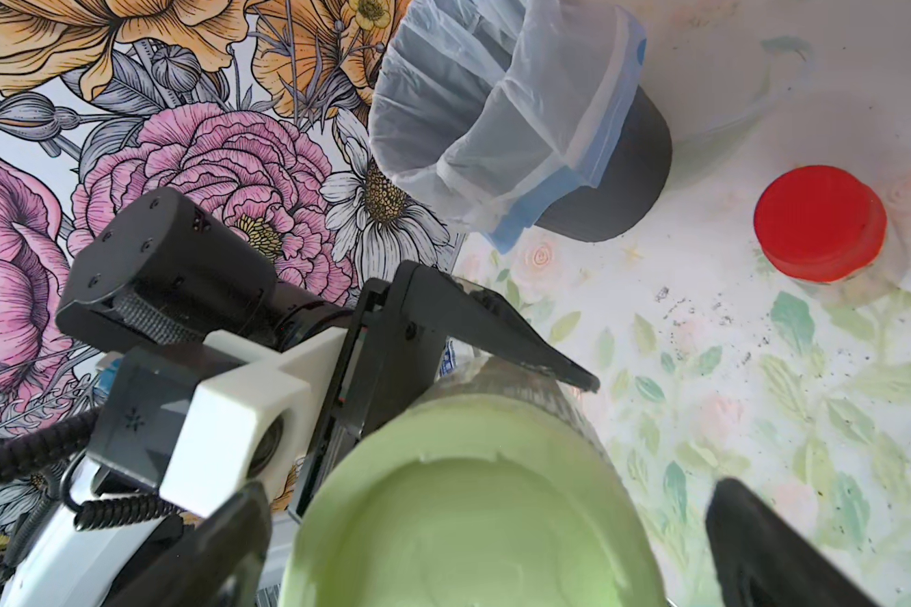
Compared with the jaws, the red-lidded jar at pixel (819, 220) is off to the right.
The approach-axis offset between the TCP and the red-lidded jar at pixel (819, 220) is twenty-one centimetres.
